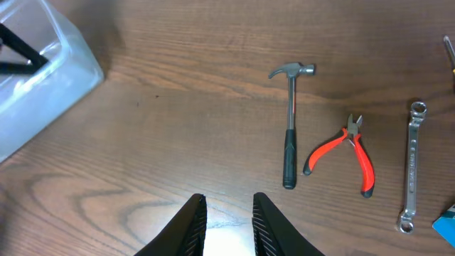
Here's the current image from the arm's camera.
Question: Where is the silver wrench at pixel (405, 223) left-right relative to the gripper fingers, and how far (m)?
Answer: Roughly 0.218 meters right.

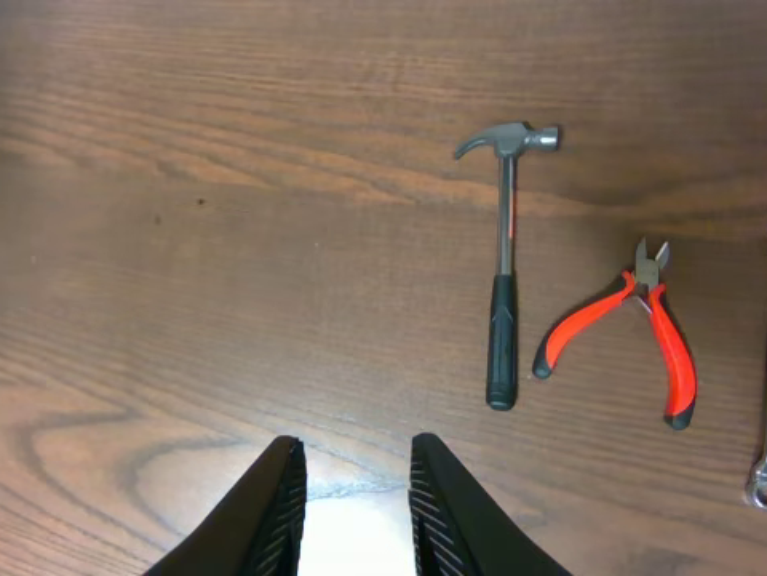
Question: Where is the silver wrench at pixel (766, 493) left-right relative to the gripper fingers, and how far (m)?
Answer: Roughly 0.222 meters right.

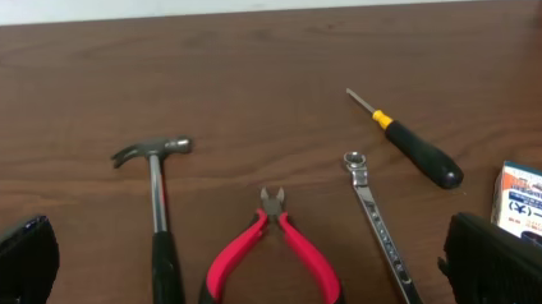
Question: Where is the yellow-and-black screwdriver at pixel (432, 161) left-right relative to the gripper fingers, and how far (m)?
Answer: Roughly 0.150 meters right.

